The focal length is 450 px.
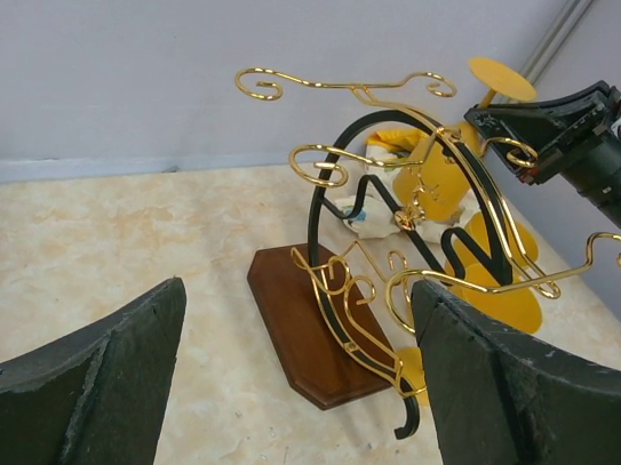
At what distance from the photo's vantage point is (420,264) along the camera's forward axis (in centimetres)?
67.0

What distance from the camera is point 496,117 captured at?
1.497 ft

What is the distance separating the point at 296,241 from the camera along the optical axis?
24.73 inches

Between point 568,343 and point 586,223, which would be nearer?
point 568,343

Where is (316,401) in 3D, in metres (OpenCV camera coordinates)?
(0.006, 0.179, 0.470)

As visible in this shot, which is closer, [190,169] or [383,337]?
[383,337]

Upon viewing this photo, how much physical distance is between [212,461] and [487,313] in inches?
11.46

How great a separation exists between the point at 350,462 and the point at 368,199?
1.245 feet

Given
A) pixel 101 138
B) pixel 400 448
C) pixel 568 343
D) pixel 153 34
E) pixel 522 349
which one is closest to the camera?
pixel 522 349

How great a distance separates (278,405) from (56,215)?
1.155 ft

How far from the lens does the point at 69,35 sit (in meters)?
0.488

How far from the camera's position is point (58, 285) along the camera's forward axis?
1.567 ft

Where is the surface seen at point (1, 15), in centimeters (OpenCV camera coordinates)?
(-31.9, -22.5, 44.7)

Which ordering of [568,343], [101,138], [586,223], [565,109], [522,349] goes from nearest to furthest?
1. [522,349]
2. [565,109]
3. [101,138]
4. [568,343]
5. [586,223]

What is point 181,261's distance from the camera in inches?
21.55

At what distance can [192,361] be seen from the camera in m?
0.466

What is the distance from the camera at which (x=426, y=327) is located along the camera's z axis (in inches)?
5.28

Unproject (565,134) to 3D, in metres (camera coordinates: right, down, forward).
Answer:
(0.233, -0.090, 0.413)

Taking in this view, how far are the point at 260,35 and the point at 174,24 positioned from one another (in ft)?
0.371

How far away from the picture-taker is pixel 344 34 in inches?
25.14

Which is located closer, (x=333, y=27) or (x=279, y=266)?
(x=279, y=266)

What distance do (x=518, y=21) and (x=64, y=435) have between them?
2.895ft

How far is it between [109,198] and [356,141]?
16.91 inches
